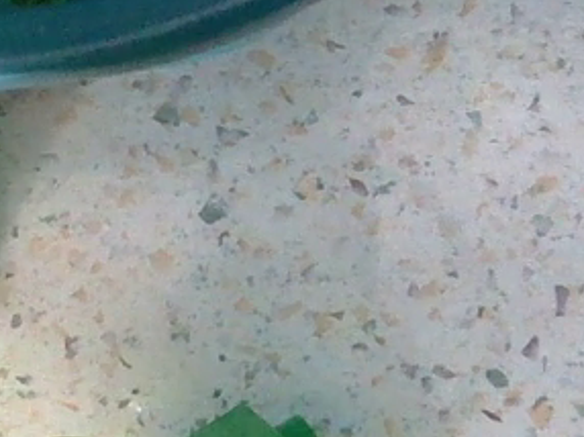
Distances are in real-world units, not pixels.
Quick check: how far is the spot at pixel column 388, row 258 from the spot at pixel column 505, row 76?
~34 mm
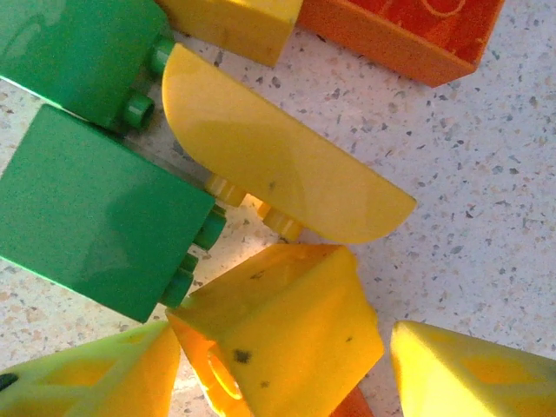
Quick check: how far is the spot at pixel column 109, row 181 from the spot at pixel column 371, row 70?
~83 mm
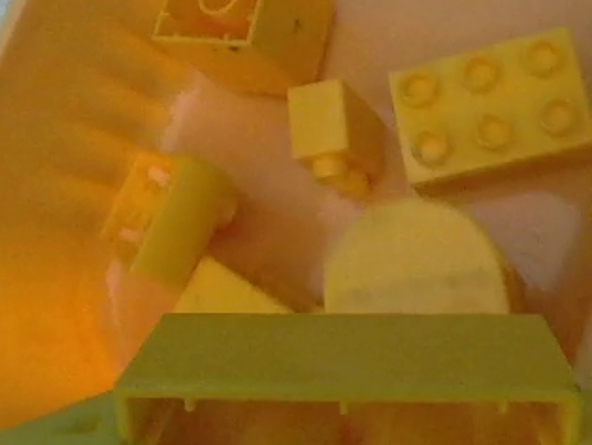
Quick check: how far is the spot at pixel column 547, row 98 from the spot at pixel column 129, row 161?
~128 mm
